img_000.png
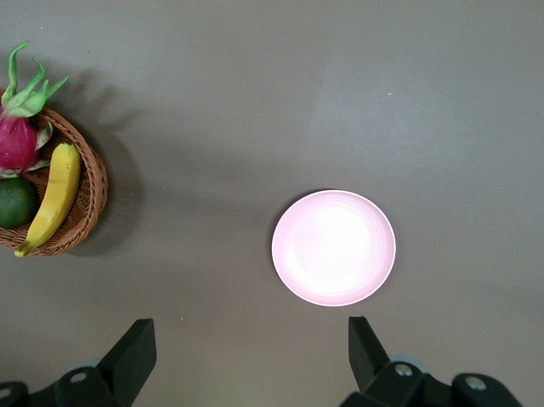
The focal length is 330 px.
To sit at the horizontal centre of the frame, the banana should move right.
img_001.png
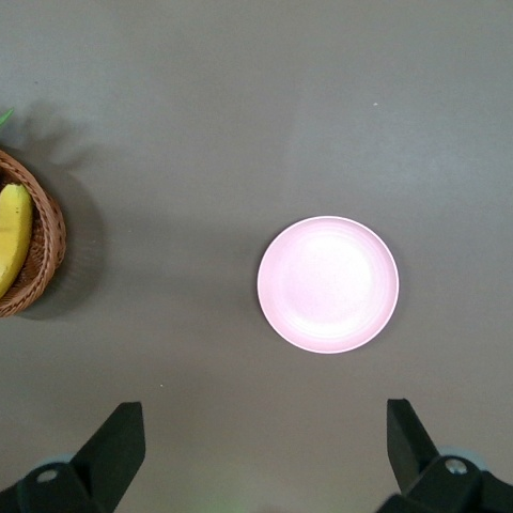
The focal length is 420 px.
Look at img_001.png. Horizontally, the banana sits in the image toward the left.
